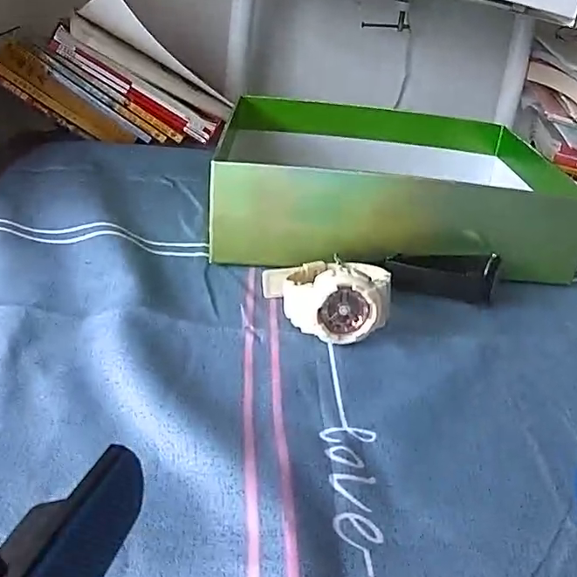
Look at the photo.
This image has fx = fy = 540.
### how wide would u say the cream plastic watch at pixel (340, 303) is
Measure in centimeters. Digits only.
5.9

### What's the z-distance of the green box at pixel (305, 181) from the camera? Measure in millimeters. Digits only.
328

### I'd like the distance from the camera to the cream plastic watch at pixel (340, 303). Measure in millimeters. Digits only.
292

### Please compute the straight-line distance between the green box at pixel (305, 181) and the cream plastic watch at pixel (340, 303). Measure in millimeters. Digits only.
86

